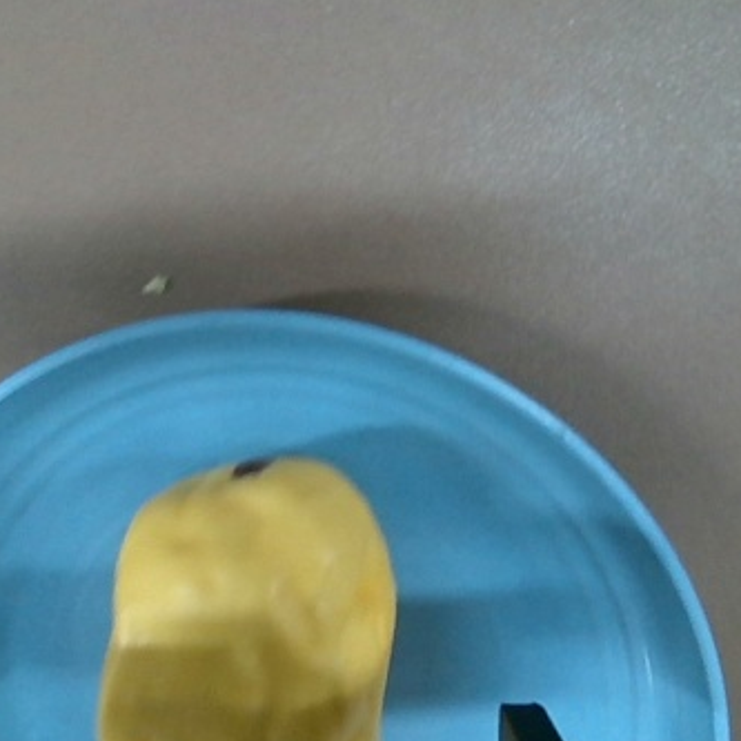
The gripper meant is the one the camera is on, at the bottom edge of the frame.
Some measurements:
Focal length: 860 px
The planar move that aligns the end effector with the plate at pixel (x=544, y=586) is 6.5 centimeters to the right and 1.7 centimeters up.
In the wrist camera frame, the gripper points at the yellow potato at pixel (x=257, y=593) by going up.
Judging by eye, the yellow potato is 16.3 centimeters from the camera.
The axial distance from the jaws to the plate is 3.1 centimeters.
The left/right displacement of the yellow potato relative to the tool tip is 0.2 centimeters to the right.
